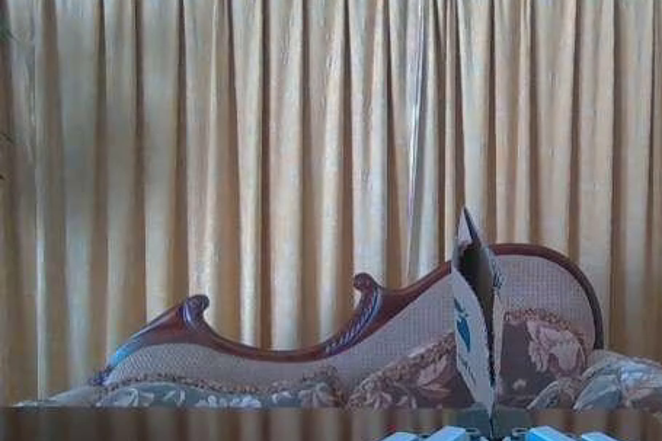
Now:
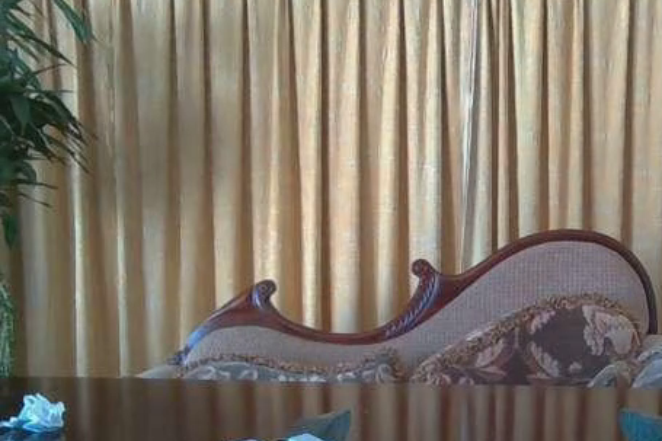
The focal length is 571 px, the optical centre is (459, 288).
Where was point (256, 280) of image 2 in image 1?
[190, 294]
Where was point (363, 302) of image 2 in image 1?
[303, 317]
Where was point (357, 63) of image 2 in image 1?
[299, 70]
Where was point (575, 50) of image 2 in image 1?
[522, 64]
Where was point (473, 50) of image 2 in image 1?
[419, 61]
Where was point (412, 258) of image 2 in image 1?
[355, 271]
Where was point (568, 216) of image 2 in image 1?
[515, 229]
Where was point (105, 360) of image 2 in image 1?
[22, 381]
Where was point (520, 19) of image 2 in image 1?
[467, 32]
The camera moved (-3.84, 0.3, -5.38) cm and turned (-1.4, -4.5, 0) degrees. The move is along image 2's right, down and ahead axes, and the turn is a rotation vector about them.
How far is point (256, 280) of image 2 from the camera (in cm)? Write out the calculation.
Same point in image 1: (190, 294)
Lens distortion: small
Without the rotation = (190, 294) rotated by (1.4, 4.5, 0) degrees = (243, 280)
Parallax in x = 243 − 256 = -13 px
Pixels from centre = 243 − 459 = -216 px
Depth = (focal length × move right − pixels from centre × move ahead) / parallax = (571 × (-3.84) − (-216) × (-5.38)) / (-13) = (-2192.64 − 1162.08) / (-13) = -3354.72 / (-13) = 258.1 cm
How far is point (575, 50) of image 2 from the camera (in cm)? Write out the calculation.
Same point in image 1: (522, 64)
Lens distortion: small
Without the rotation = (522, 64) rotated by (1.4, 4.5, 0) degrees = (569, 45)
Parallax in x = 569 − 575 = -6 px, too small to triangulate
Depth by eye ≈ 245.2 cm
